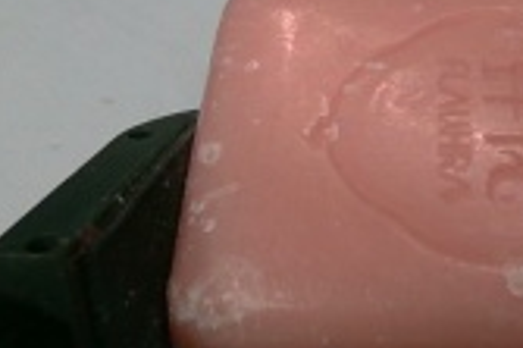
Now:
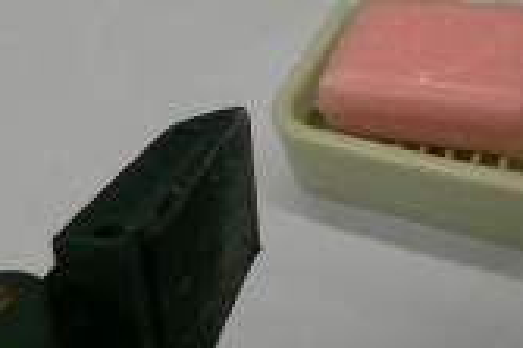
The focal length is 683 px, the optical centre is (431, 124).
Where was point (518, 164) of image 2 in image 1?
out of view
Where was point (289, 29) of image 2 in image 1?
out of view
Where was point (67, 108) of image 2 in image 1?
out of view
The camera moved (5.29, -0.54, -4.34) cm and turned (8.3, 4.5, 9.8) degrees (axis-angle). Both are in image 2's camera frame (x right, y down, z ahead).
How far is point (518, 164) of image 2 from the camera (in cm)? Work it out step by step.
Match in image 1: out of view, so can't triangulate
Estimated depth ≈ 23.3 cm
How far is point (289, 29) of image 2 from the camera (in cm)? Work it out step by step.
Match in image 1: out of view, so can't triangulate
Estimated depth ≈ 32.3 cm
